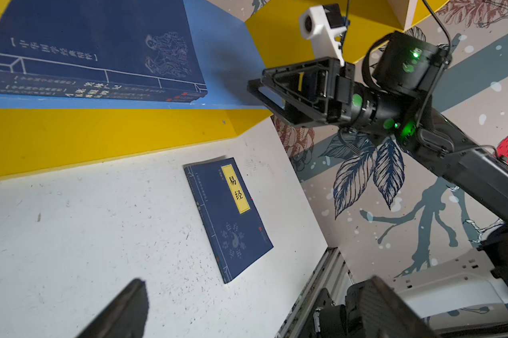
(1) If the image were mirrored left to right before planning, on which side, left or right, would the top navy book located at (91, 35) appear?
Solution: right
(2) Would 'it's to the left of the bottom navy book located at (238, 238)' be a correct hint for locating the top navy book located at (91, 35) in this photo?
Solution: yes
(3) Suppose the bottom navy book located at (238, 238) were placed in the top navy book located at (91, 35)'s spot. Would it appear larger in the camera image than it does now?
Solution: yes
